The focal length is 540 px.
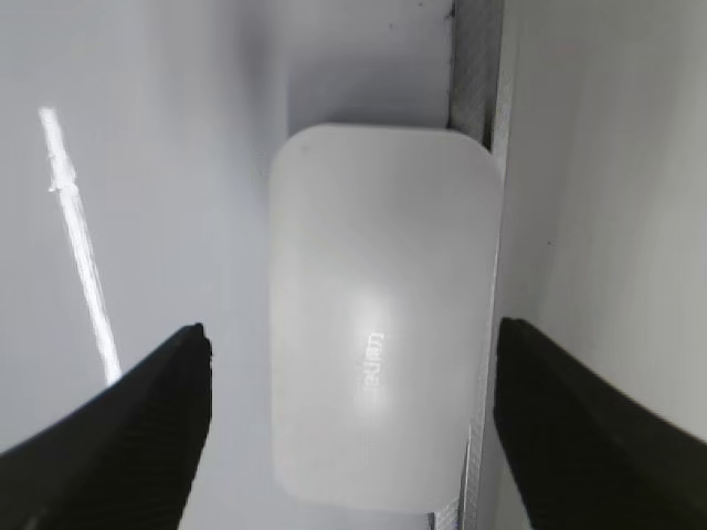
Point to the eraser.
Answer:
(380, 331)

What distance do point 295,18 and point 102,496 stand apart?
5.45 inches

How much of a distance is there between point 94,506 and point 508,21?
16.0 cm

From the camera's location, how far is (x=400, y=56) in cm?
16.6

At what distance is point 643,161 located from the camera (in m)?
0.178

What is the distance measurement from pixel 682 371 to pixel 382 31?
0.166 metres

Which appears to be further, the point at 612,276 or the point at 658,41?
the point at 612,276

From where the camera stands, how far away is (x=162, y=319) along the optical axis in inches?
8.30

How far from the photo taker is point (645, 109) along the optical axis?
17.1cm

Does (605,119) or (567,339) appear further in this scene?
(567,339)

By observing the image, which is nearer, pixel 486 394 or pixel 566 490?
pixel 566 490

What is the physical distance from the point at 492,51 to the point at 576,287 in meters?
0.089

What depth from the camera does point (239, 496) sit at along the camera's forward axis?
0.786 ft

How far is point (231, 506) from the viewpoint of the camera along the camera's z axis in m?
0.242

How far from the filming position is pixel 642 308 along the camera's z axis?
19.8cm

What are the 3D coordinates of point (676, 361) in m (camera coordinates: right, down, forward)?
(0.120, 0.044, 0.205)

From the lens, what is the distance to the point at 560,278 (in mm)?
196

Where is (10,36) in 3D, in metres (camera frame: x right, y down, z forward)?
(-0.111, -0.067, 0.175)
